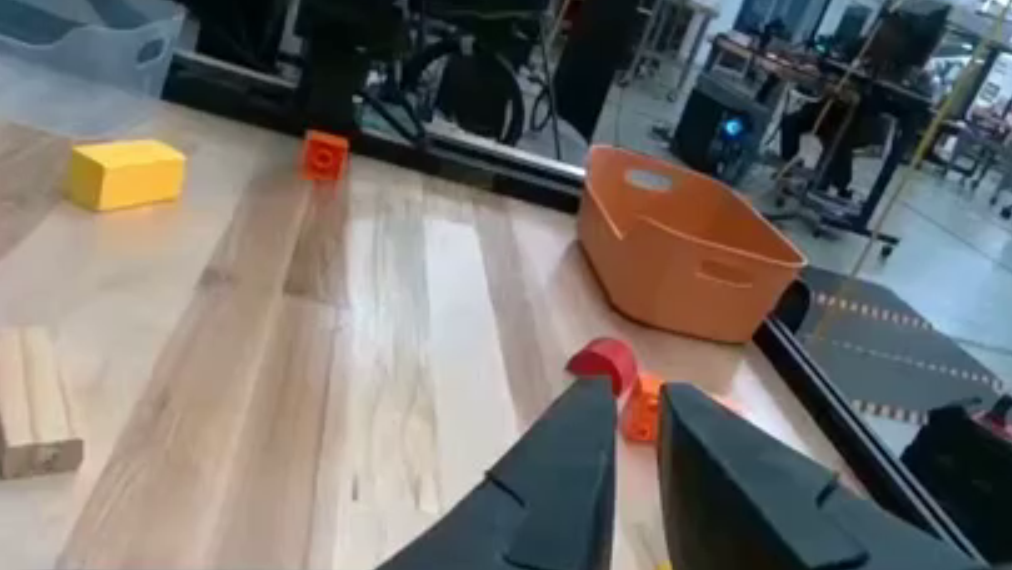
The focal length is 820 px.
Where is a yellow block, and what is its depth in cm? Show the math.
Pixel: (128, 173)
Edge pixels: (126, 141), (126, 206)
Apparent size = 206 − 141 = 65 px
Physical size ≈ 3.9 cm
Distance = focal length × physical size / apparent size = 820 × 3.9 / 65 = 49.2 cm
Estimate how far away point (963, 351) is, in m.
3.703
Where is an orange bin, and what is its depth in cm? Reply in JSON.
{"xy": [693, 261], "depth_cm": 56.9}
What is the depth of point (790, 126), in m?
4.819
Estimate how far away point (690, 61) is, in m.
4.985
